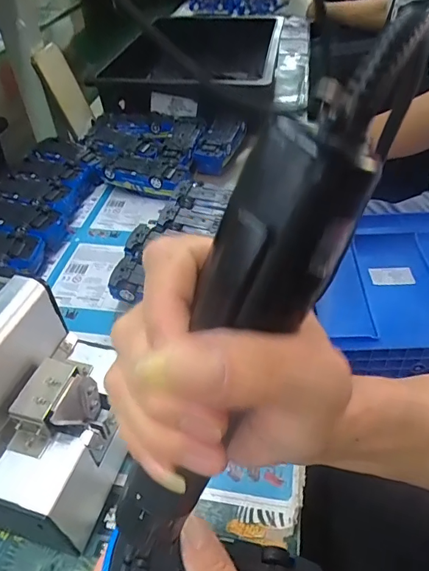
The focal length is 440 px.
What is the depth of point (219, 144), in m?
0.689
